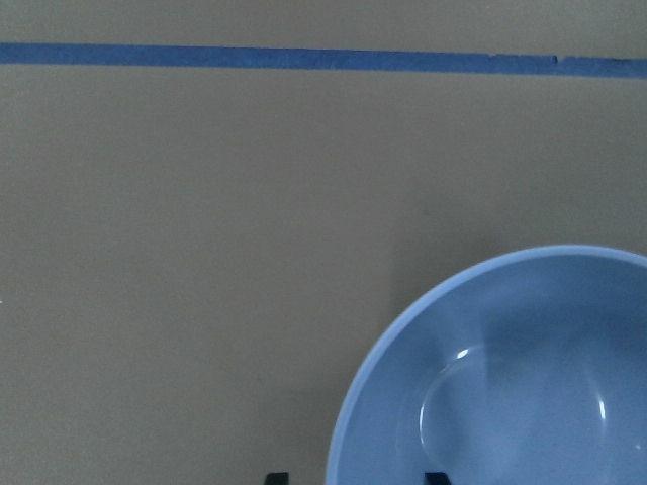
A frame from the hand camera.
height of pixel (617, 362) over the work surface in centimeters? 1.9
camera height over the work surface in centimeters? 21.2
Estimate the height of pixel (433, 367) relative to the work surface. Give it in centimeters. 1.6
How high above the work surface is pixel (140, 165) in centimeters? 0.0
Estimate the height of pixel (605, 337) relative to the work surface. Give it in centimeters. 2.1
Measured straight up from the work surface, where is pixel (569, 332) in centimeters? 1.9
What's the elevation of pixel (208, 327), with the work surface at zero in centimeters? 0.0
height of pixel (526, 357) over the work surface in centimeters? 1.5
